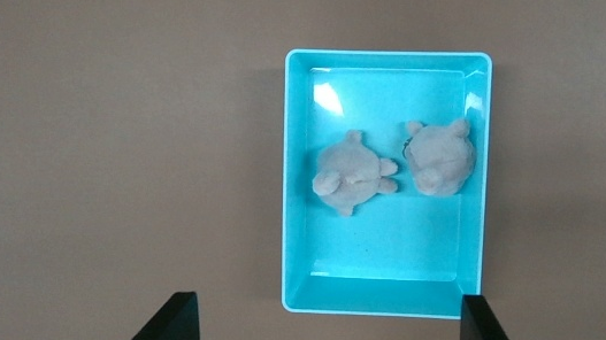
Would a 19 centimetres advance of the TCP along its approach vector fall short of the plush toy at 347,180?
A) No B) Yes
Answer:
B) Yes
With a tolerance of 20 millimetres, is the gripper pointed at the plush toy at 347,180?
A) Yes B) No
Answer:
A) Yes
